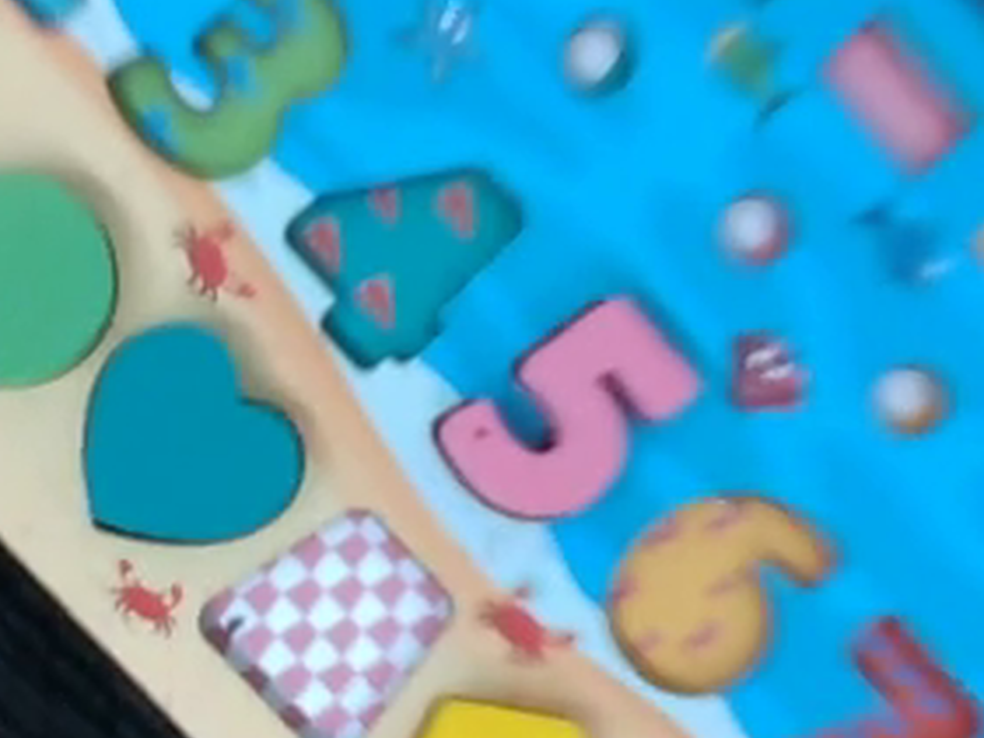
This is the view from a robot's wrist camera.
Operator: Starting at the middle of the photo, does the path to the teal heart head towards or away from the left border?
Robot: Towards
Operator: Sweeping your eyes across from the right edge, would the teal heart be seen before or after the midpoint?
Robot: After
